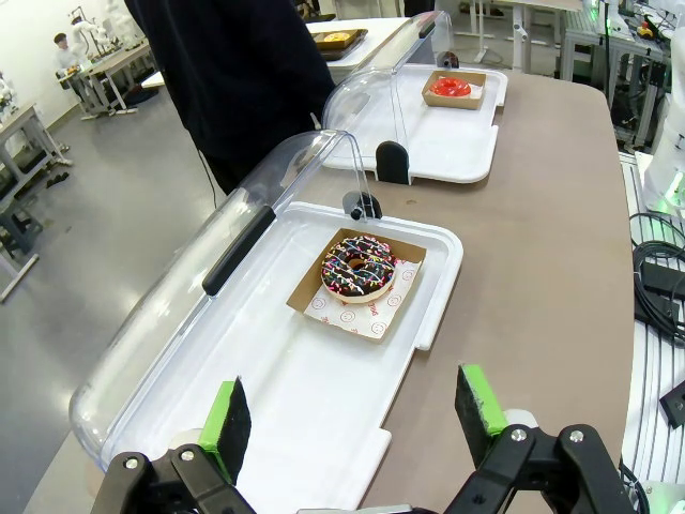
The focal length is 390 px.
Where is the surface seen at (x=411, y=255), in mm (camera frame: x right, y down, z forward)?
(90, -9, 492)

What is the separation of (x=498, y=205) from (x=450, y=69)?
1.563ft

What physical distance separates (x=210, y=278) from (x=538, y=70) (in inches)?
129.43

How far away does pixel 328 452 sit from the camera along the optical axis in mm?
364

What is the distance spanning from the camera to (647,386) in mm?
455

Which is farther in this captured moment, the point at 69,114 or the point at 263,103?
the point at 69,114

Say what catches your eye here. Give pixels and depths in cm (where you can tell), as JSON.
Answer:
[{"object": "sprinkled chocolate donut", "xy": [359, 266], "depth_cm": 48.0}, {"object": "raised clear lid", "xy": [199, 290]}]

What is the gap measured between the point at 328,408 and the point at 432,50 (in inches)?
34.44

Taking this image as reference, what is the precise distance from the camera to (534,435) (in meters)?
0.087

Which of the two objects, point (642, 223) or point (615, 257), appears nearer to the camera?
point (615, 257)

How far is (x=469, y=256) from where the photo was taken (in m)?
0.505

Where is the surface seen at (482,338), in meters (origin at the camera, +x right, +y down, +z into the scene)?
(0.164, 0.089, 0.424)

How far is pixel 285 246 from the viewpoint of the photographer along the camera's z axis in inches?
22.39

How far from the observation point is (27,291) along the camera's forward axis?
2.071m

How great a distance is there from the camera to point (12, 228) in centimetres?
226.6

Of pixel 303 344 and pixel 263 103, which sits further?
pixel 263 103

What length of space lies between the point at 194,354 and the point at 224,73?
1.499ft

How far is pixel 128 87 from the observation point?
400.7cm
